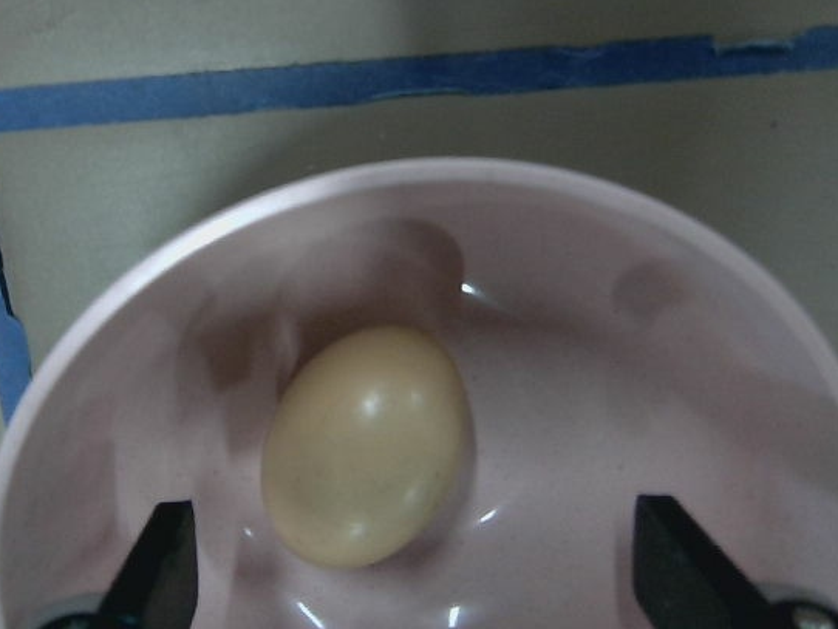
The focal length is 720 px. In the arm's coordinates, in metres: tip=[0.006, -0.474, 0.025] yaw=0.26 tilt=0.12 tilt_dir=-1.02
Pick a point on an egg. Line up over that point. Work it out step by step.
Egg: at (370, 442)
Spot straight below the gripper: (409, 517)
Offset right in the picture ≈ -0.009 m
Offset up in the picture ≈ 0.023 m
Picture right, in the arm's axes = (cos(yaw), sin(yaw)) = (cos(0.26), sin(0.26)) = (0.966, 0.257)
Picture up, in the arm's axes = (-sin(yaw), cos(yaw)) = (-0.257, 0.966)
Move = offset right · picture right + offset up · picture up = -0.009 · (0.966, 0.257) + 0.023 · (-0.257, 0.966) = (-0.015, 0.020) m
Target = tip + move = (0.006, -0.474) + (-0.015, 0.020) = (-0.009, -0.454) m
Distance to move = √((-0.015)² + 0.020²) = 0.025 m
Lined up before moving (within 0.02 m)? 0.025 ≥ 0.02, so no
